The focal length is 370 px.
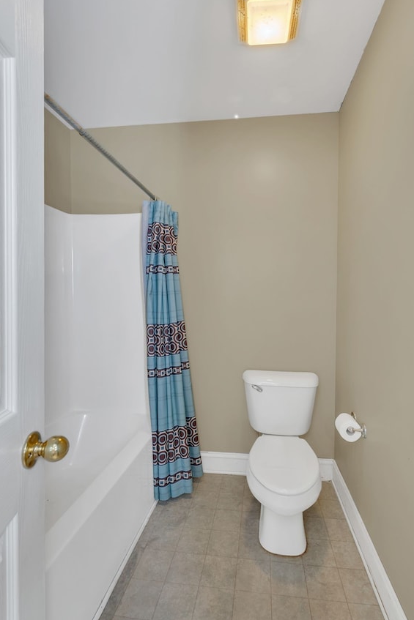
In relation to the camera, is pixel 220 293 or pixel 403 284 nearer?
pixel 403 284

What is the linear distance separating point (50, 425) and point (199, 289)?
1235 millimetres

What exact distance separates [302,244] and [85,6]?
165cm

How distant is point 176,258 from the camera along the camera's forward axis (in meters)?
2.35

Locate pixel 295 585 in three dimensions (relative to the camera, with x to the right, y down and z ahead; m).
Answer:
(0.38, 1.18, 1.60)

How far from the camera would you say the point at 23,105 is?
2.36 feet

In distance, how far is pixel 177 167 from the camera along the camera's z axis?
252 cm

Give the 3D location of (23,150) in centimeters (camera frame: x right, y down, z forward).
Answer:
(-35, -31, 72)

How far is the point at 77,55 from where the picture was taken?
6.04ft

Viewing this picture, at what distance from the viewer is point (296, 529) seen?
179 cm

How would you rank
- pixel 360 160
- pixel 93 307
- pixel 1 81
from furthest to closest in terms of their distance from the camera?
pixel 93 307
pixel 360 160
pixel 1 81

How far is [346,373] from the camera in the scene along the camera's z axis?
7.09 feet

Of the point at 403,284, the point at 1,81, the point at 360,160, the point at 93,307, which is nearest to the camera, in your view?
the point at 1,81

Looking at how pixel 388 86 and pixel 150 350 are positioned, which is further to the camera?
pixel 150 350

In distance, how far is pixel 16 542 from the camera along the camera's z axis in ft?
2.32

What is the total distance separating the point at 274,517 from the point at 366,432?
0.60 meters

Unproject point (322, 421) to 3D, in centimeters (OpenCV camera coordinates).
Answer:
(76, 73, 248)

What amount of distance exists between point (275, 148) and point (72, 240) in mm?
1440

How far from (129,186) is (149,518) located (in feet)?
6.81

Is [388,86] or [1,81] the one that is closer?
[1,81]

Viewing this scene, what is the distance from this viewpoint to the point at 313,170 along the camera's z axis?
94.8 inches

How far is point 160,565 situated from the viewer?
1.70 metres

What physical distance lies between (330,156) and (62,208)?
70.3 inches
